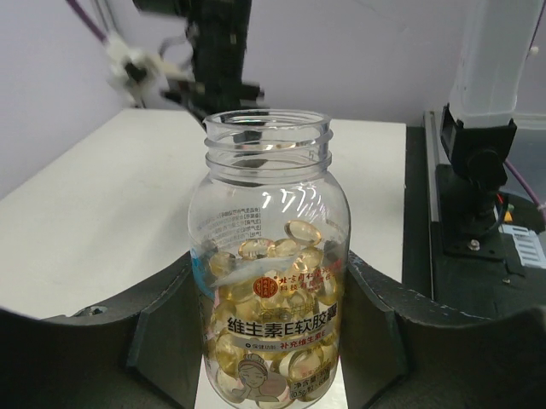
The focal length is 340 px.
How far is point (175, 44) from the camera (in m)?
0.80
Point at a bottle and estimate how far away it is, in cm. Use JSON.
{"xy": [270, 219], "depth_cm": 9.0}
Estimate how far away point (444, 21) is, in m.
0.61
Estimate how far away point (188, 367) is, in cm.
10.2
